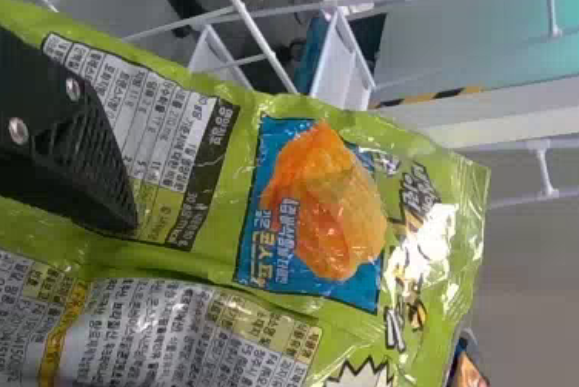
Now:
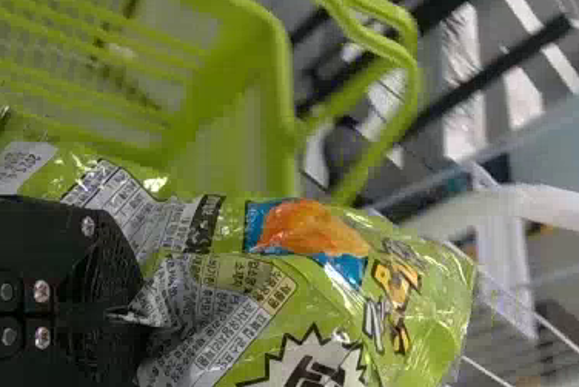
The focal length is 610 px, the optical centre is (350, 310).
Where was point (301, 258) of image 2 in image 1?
moved
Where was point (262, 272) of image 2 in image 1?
moved
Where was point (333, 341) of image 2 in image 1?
moved
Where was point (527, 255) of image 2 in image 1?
hidden
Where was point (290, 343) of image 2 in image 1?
moved
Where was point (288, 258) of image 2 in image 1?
moved
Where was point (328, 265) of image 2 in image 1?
moved
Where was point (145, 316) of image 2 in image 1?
moved
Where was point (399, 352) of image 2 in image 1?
moved
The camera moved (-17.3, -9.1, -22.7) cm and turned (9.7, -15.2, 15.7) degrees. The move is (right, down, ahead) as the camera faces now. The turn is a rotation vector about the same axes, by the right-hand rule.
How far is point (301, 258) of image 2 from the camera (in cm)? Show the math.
In image 1: it moved, so can't triangulate
Depth by eye ≈ 17.5 cm
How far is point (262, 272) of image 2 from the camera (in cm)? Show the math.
In image 1: it moved, so can't triangulate
Depth by eye ≈ 17.2 cm
